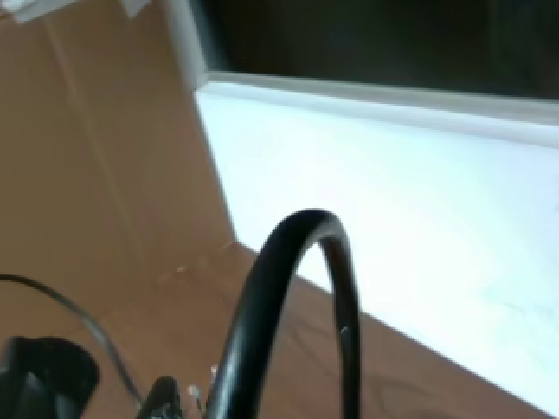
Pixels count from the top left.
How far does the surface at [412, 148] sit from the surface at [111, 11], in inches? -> Just about 23.0 in.
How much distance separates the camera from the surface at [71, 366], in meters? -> Roughly 0.384 m.
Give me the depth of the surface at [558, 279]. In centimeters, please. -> Roughly 63.5 cm.
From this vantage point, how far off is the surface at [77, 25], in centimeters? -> 92.9 cm, roughly.
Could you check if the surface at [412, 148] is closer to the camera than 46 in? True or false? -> true
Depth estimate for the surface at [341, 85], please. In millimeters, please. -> The camera is 834 mm from the surface at [341, 85].
